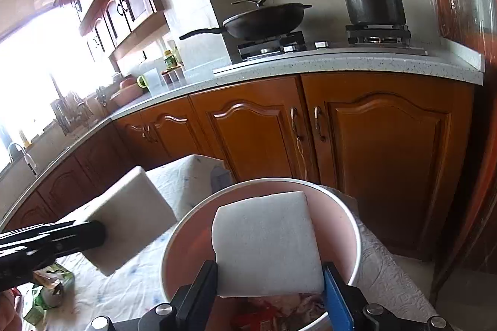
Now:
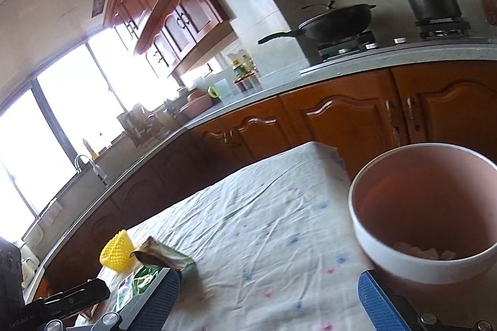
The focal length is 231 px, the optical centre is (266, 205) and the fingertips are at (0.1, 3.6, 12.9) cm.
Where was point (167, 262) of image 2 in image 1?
[43, 281]
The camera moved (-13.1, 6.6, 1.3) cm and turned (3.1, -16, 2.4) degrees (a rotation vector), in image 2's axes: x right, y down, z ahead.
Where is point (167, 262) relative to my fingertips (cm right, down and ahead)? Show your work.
Match in image 1: (43, 281)
Lens distortion: too large to triangulate
Depth by eye ≈ 26.0 cm
Right of the camera ≈ -12.3 cm
Down from the camera ≈ 7.1 cm
Offset = (right, down, depth) − fingertips = (-12.3, 7.1, 26.0) − (0.1, 3.6, 12.9) = (-12.4, 3.5, 13.1) cm
Between the fingers? no
